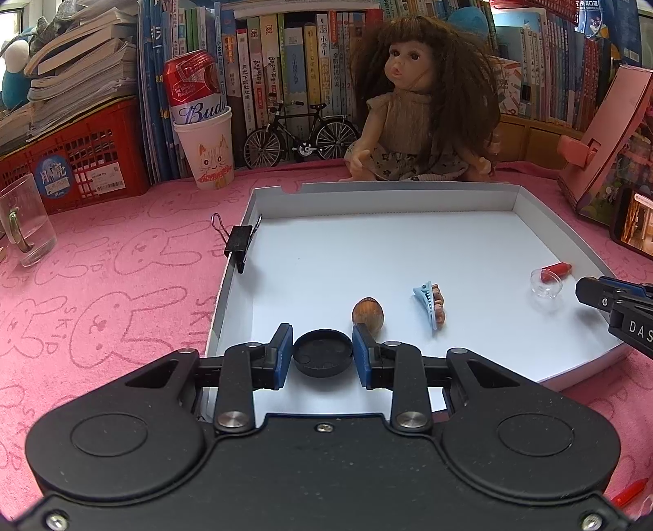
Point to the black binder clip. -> (240, 243)
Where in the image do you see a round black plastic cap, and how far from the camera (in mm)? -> (322, 359), 157 mm
